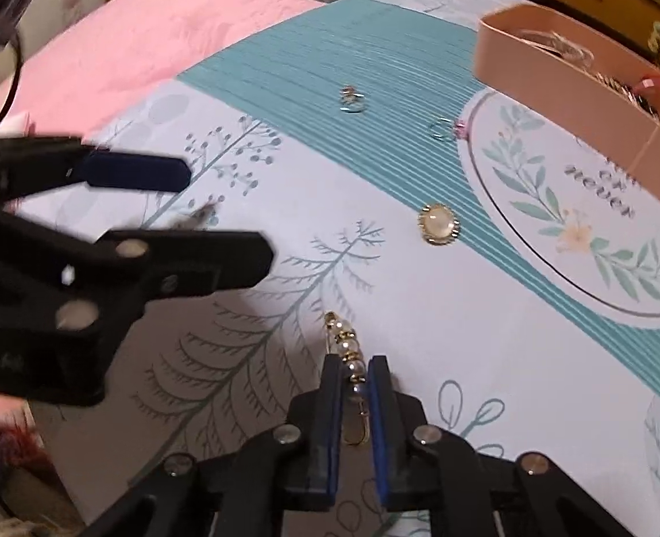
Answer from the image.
I need the depth offset of the oval pearl brooch near column 437, row 223 relative to the surface at column 236, row 245, please. Use cm. Format: JSON
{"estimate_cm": 5.3}

Can you see whether the pink box near column 571, row 108 or the tree-print tablecloth near column 497, row 338 is farther from the camera? Format: JSON
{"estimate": "pink box"}

So how far away from us is the surface at column 282, row 231 in this picture (cm)? Format: JSON
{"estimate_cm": 16.5}

Find the real distance, not the image one, between the tree-print tablecloth near column 497, row 338 and the oval pearl brooch near column 437, row 223. Use cm. Format: JSON
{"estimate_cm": 5.8}

What depth would a depth sensor at the camera report for the surface at column 267, row 226 (cm)? Format: JSON
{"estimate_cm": 16.7}

